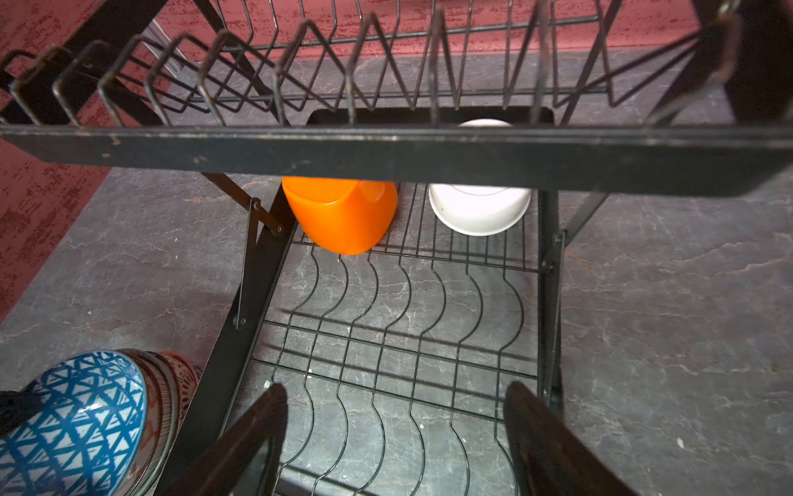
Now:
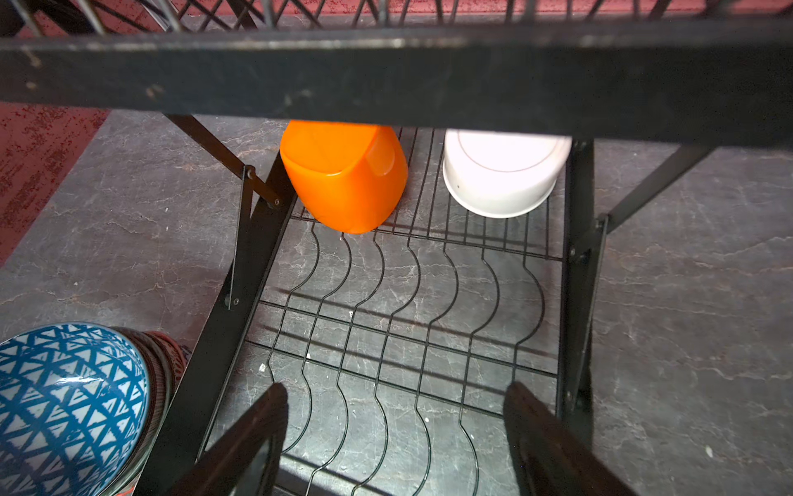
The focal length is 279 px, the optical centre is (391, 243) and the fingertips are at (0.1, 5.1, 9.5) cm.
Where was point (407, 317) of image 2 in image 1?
[401, 330]
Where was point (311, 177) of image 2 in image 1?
[310, 206]
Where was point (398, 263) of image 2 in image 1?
[391, 280]
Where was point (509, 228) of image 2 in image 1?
[490, 244]
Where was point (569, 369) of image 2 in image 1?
[546, 370]
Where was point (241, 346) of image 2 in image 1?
[247, 365]
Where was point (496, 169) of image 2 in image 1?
[474, 193]
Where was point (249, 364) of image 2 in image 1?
[254, 381]
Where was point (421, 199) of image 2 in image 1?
[410, 221]
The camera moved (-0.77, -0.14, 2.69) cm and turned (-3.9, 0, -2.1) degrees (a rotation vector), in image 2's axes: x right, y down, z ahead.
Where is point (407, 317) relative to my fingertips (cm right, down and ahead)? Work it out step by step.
Match in image 1: (401, 330)
Lens distortion: small
With the camera's turn undone = (401, 330) rotated by (3.9, 0, 2.1) degrees = (398, 310)
Parallax in x = 398 − 407 = -9 px, too small to triangulate
Depth by eye ≈ 25.2 cm
Right of the camera ≈ 1.5 cm
Down from the camera ≈ 6.3 cm
From the fingertips = (right, down, depth) − fingertips = (1.5, 6.3, 25.2) − (0.1, 5.1, 9.5) = (1.4, 1.2, 15.7) cm
Would closing now pinch that exact spot? no
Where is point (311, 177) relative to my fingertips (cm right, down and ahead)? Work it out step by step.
Match in image 1: (310, 206)
Lens distortion: small
With the camera's turn undone = (310, 206) rotated by (3.9, 0, 2.1) degrees = (311, 183)
Parallax in y = 183 − 177 = 6 px, too small to triangulate
Depth by eye ≈ 22.9 cm
Right of the camera ≈ -6.6 cm
Down from the camera ≈ -5.0 cm
From the fingertips = (right, down, depth) − fingertips = (-6.6, -5.0, 22.9) − (0.1, 5.1, 9.5) = (-6.7, -10.1, 13.4) cm
Would closing now pinch that exact spot? no
